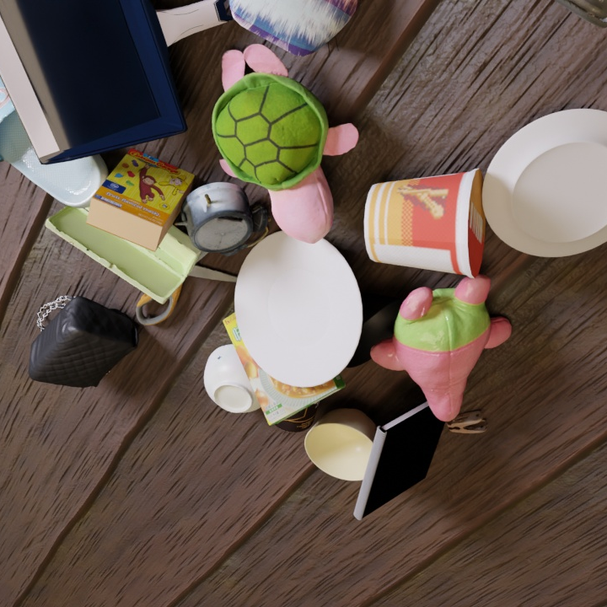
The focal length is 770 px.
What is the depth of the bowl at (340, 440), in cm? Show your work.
Edge pixels: (303, 444), (373, 444)
True span ≈ 10.6 cm
Span in the image = 373 - 303 = 70 px
Depth = focal length * true span / span in the image = 770 * 10.6 / 70 = 116.6 cm
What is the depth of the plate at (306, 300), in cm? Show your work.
Edge pixels: (284, 232), (284, 383)
True span ≈ 20.0 cm
Span in the image = 383 - 232 = 151 px
Depth = focal length * true span / span in the image = 770 * 20.0 / 151 = 102.0 cm
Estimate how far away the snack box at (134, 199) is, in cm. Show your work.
Edge pixels: (157, 159), (123, 239)
True span ≈ 10.7 cm
Span in the image = sqrt((157 - 123)^2 + (239 - 159)^2) = 87 px
Depth = focal length * true span / span in the image = 770 * 10.7 / 87 = 94.7 cm
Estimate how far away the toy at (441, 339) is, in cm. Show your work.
Edge pixels: (485, 275), (414, 382)
True span ≈ 17.0 cm
Span in the image = sqrt((485 - 414)^2 + (382 - 275)^2) = 128 px
Depth = focal length * true span / span in the image = 770 * 17.0 / 128 = 102.3 cm
